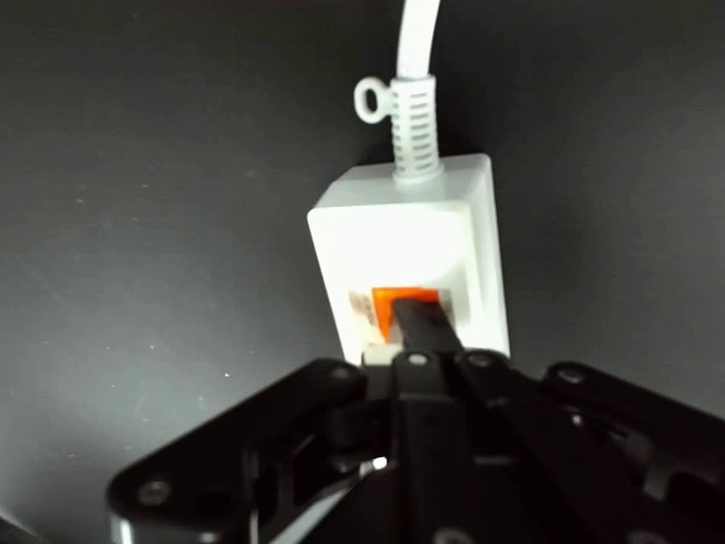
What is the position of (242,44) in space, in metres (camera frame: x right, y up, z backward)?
(-0.041, 0.077, -0.186)

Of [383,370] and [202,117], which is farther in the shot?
[202,117]

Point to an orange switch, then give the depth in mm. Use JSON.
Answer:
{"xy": [384, 299], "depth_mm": 172}

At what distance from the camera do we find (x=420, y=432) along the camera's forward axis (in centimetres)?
9.4

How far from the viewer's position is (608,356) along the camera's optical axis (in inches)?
8.00

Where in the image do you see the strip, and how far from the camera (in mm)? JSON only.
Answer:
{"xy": [396, 245], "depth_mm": 162}

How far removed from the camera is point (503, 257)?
196 mm

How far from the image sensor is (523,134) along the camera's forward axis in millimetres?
173

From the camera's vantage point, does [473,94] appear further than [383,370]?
Yes

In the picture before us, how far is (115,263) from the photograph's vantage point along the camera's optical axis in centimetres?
26.4

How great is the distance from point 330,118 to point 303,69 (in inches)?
0.72

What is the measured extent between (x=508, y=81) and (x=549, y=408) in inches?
4.04

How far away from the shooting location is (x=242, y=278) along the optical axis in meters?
0.243

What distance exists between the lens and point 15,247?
0.927 feet

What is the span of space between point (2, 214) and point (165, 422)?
0.480 ft

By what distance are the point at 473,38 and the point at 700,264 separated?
0.319 ft

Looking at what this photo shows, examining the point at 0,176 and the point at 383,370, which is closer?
the point at 383,370

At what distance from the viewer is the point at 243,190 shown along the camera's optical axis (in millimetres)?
218

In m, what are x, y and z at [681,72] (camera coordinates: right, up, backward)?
(0.083, 0.052, -0.153)
